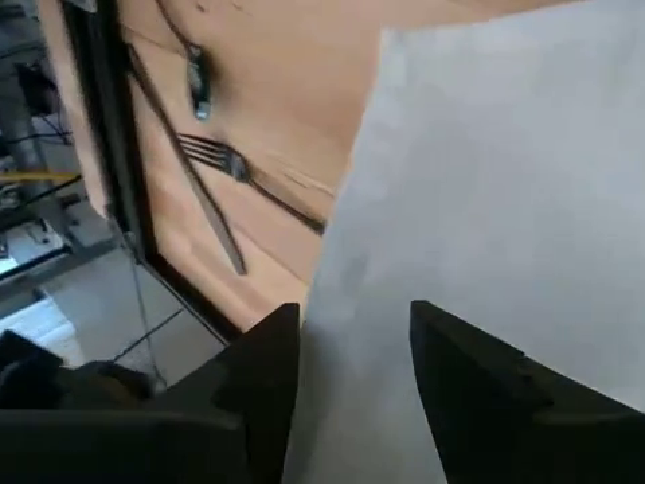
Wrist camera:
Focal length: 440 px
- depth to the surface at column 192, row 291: 50.2 cm.
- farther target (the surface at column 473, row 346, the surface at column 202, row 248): The surface at column 202, row 248.
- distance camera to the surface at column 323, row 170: 27.6 cm.
